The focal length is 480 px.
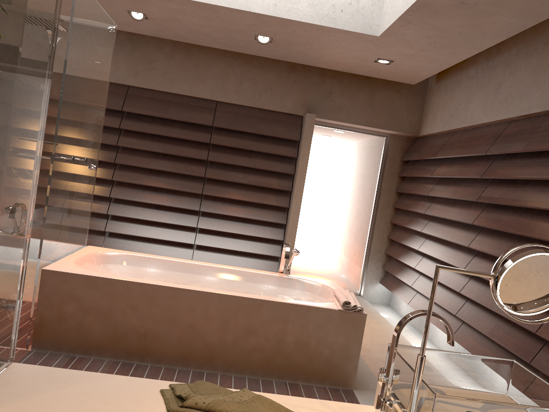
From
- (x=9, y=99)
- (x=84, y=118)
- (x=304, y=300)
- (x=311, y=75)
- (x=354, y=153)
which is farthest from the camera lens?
(x=354, y=153)

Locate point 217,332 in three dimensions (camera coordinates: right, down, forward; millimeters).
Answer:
(-349, 783, 2936)

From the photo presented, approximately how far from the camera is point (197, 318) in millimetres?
2919

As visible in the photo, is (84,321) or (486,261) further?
(486,261)

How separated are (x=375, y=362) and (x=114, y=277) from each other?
2016 millimetres

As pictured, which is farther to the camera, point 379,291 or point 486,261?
point 379,291

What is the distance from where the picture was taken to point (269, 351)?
2969 mm

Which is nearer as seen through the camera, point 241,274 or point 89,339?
point 89,339

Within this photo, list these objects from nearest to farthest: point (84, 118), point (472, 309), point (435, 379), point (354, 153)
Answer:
point (435, 379)
point (84, 118)
point (472, 309)
point (354, 153)

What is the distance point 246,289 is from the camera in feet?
11.4

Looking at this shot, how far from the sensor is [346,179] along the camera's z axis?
5742 millimetres

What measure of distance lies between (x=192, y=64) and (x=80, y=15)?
7.98ft

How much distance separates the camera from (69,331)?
2.86 m

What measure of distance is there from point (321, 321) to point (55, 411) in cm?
202

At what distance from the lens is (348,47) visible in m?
4.22

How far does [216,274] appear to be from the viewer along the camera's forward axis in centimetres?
371

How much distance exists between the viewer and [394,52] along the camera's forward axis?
4157mm

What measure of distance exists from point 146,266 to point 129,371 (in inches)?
40.0

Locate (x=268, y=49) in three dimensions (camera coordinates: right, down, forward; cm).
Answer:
(-6, -155, 470)

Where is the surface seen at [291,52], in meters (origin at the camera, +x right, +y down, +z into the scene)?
(0.17, -1.51, 4.68)

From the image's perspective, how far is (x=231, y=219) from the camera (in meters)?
5.38

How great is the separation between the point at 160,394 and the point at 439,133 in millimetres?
4437

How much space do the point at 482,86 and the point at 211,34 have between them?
2.51 m
